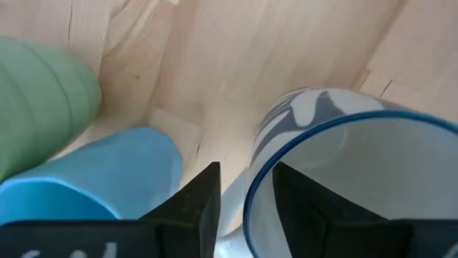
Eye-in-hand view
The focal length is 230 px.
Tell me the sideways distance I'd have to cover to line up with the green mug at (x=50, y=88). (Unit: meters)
Left: 0.112 meters.
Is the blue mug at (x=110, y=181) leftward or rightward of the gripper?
Left.
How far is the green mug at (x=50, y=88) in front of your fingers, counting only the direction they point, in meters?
Approx. 0.035 meters.
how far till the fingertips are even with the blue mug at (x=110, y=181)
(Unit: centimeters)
Approx. 0.5 centimeters.
